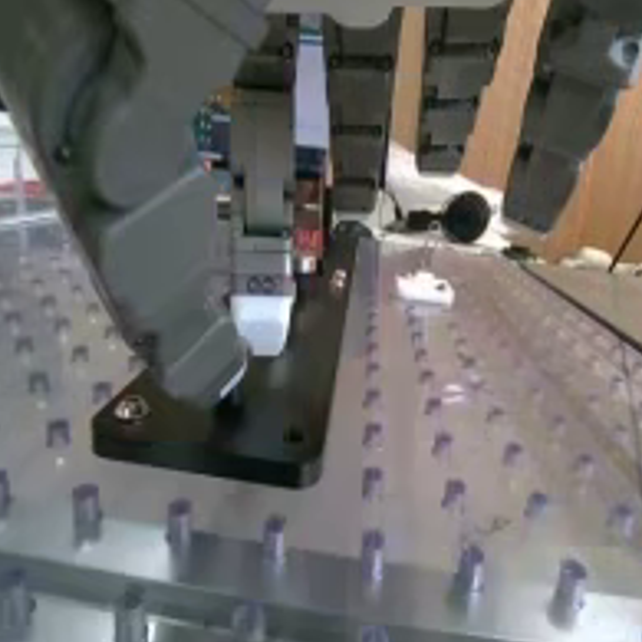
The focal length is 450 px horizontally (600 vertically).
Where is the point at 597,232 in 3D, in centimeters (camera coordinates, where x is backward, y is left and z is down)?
(-270.6, -170.7, -41.5)

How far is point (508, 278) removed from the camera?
42.5cm

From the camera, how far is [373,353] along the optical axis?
0.222m

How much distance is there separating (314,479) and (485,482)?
0.055 meters

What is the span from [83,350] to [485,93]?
2.739m

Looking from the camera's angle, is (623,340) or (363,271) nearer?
(623,340)

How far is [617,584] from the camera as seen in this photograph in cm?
10.7

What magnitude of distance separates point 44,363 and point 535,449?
19.1 cm

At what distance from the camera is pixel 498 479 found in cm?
14.2

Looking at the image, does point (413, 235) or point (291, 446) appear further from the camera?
point (413, 235)

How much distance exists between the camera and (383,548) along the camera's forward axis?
11.3 cm

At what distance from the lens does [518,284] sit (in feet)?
1.314

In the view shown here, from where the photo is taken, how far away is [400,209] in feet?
4.069

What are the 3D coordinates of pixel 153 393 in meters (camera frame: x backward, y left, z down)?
(-0.152, 0.056, 0.018)

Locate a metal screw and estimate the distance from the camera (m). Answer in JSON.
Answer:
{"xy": [130, 409], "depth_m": 0.140}

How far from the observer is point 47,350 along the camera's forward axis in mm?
194

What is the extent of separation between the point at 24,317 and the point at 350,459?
177mm
